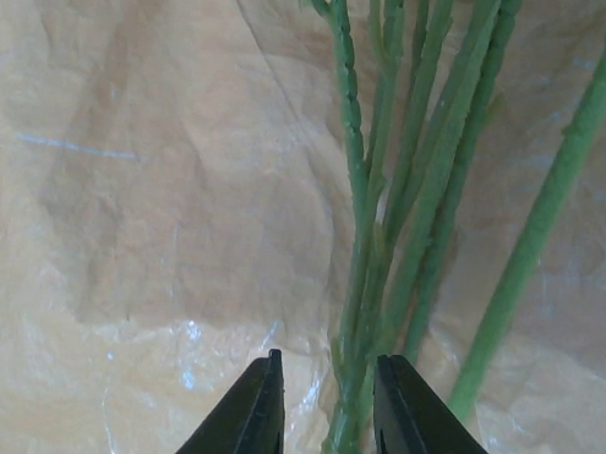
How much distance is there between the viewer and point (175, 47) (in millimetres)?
175

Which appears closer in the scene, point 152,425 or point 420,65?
point 420,65

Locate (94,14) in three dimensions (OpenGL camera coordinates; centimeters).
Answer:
(-7.4, 7.6, -16.9)

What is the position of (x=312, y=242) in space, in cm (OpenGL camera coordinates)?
(0.3, -0.5, -14.8)

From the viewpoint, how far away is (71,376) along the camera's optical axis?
165 mm

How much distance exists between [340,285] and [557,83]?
8.6cm

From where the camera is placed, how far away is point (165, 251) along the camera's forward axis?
0.157 m

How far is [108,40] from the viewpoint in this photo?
6.65 inches

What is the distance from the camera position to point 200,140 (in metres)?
0.166

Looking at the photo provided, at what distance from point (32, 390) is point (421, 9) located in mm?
183

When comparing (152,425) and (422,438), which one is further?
(152,425)

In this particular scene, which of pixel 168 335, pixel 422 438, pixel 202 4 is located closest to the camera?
pixel 422 438

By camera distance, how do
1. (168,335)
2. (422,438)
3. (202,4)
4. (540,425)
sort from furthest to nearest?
1. (202,4)
2. (168,335)
3. (540,425)
4. (422,438)

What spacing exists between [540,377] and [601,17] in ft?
0.335

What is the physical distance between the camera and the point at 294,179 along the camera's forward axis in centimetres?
15.3

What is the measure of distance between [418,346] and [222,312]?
0.060 metres

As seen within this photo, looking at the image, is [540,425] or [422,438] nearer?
[422,438]

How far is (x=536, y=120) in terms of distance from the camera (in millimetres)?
135

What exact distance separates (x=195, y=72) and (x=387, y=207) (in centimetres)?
8.7

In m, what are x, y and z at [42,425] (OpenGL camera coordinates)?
(-0.096, -0.073, -0.178)

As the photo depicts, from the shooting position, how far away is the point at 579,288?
0.127 metres

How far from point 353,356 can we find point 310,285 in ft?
0.080

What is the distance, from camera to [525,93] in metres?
0.137
